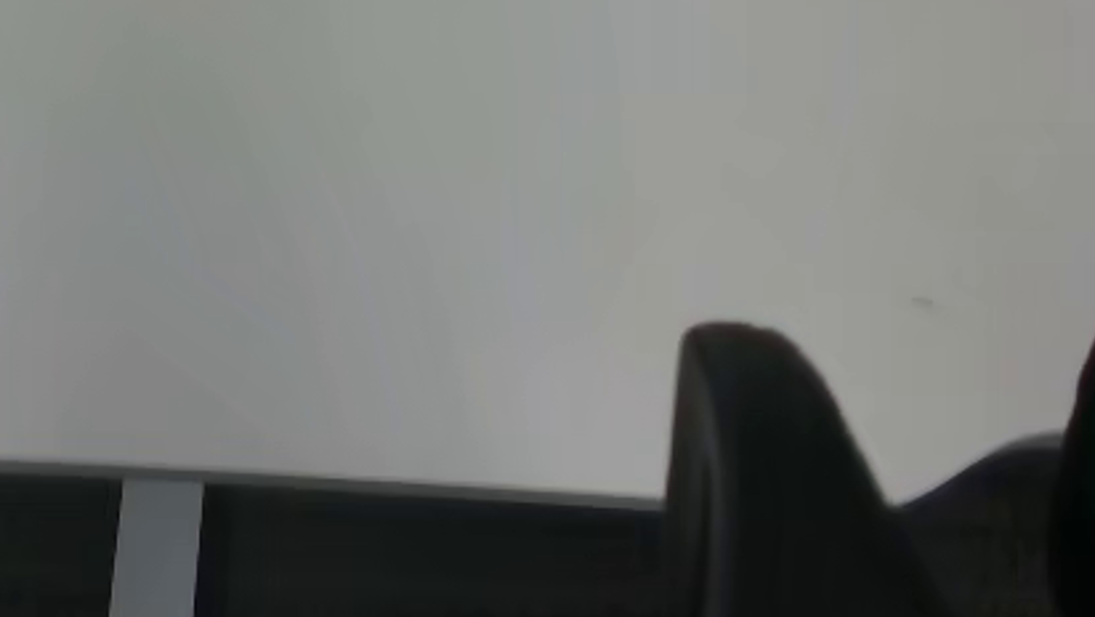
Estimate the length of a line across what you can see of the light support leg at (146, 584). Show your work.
Physical size ≈ 6.0 cm
Opposite edges: (113, 582), (195, 589)
Size in pixels = √((195 - 113)² + (589 - 582)²) = 82 px
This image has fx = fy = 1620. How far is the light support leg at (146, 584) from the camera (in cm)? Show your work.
Depth = focal length · physical size / size in pixels = 1620 · 6.0 / 82 = 118.5 cm
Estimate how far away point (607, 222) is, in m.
0.496
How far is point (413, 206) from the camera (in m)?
0.499
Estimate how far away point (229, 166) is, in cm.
50.6
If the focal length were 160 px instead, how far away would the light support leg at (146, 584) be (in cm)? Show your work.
Depth = focal length · physical size / size in pixels = 160 · 6.0 / 82 = 11.7 cm
